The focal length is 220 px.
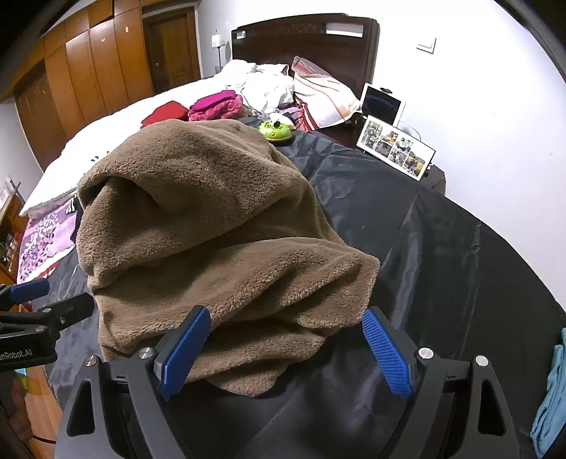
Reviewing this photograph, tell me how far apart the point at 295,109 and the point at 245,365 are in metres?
1.212

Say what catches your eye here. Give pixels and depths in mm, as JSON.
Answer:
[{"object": "green toy", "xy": [276, 131], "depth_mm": 400}, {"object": "tablet", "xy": [382, 104], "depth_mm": 690}]

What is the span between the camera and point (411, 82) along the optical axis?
2.057 ft

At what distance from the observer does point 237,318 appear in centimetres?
15.5

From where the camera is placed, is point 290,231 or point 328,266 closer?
point 328,266

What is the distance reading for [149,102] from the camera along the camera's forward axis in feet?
3.928

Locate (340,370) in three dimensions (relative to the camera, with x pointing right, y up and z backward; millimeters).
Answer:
(55, -125, -182)

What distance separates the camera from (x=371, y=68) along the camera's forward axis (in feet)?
2.434

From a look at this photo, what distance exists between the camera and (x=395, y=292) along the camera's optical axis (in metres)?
0.231

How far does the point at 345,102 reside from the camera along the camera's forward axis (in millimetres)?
803

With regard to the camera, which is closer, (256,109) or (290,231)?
(290,231)

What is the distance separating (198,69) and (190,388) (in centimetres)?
418.9

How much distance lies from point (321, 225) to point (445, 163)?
33.22 inches

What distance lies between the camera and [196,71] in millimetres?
2612

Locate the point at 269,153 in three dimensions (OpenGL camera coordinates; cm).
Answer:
(-2.0, 11.7, -26.7)

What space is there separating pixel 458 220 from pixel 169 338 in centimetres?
44.1

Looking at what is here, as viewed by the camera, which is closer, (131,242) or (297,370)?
(131,242)

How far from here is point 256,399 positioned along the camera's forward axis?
0.538ft
